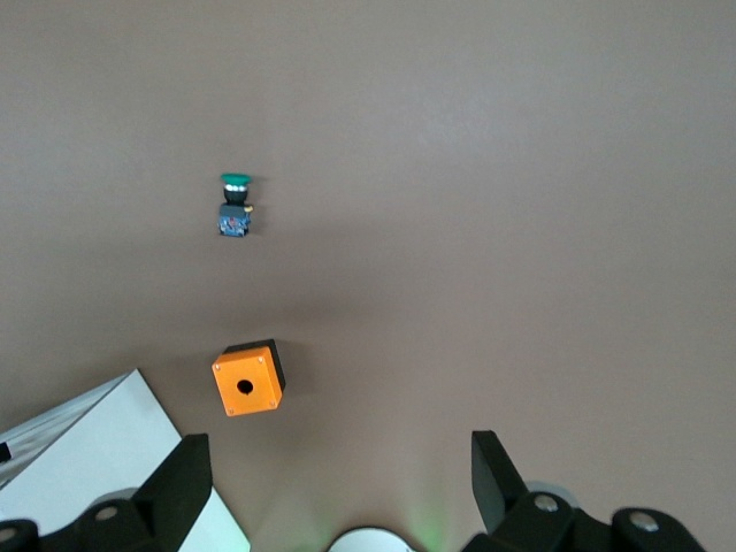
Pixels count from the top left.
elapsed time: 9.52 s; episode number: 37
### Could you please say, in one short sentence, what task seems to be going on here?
A gripper seems to be getting ready to pick up one of the small objects on a plain surface.

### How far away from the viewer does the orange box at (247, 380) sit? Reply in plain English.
23.2 in.

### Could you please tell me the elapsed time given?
9.52 s

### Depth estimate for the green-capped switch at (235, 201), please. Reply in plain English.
About 22.6 in from the camera.

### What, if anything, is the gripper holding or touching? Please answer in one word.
Nothing

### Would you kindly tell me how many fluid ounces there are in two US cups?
16 US fluid ounces

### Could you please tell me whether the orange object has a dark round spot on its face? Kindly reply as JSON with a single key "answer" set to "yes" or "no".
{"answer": "yes"}

